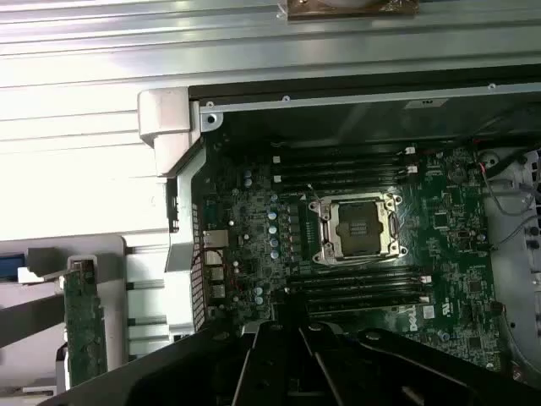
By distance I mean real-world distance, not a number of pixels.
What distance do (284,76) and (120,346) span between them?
35.9 cm

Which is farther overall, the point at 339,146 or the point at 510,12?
the point at 510,12

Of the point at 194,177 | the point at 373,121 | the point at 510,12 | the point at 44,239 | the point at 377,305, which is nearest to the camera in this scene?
the point at 194,177

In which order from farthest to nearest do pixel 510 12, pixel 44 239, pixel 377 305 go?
pixel 510 12
pixel 44 239
pixel 377 305

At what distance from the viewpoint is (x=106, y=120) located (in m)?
0.388

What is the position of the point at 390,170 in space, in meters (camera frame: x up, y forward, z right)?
(0.040, 0.361, 0.131)

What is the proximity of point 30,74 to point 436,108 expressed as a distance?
0.447m

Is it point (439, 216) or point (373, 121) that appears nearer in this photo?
point (373, 121)

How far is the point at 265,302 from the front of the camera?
0.352 metres

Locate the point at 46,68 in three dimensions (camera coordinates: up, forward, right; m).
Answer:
(0.166, 0.395, -0.268)

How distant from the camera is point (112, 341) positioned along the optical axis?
364 mm

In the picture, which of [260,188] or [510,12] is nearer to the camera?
[260,188]

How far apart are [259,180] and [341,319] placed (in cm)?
17.1

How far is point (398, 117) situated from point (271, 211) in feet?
0.507

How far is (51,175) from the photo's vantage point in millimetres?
383

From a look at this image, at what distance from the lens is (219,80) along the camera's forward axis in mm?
392

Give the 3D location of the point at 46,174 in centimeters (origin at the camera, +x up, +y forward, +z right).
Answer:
(3.8, 38.3, -26.0)

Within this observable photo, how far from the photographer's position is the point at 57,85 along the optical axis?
39.4 cm

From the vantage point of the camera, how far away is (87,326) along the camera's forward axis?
31.3 centimetres

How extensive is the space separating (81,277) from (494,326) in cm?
42.5

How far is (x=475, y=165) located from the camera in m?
0.366

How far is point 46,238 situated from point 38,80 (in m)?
0.189

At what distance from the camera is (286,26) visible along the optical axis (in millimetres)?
398
